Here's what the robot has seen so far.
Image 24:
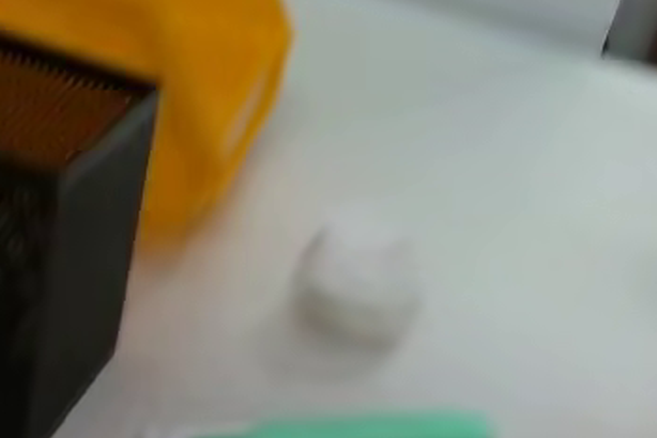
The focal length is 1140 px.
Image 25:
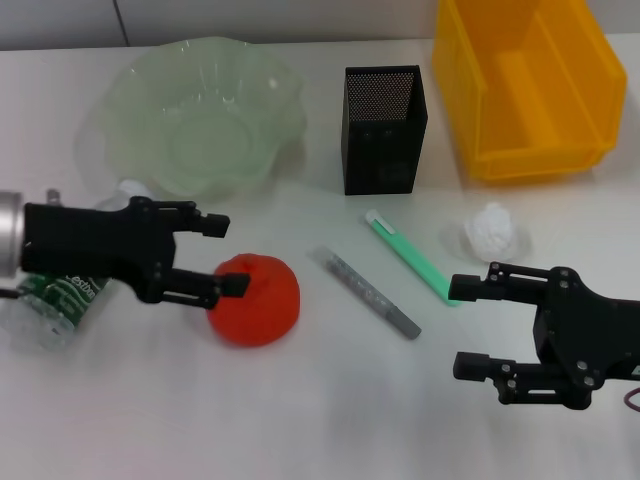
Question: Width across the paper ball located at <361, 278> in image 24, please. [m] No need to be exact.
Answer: 0.05 m

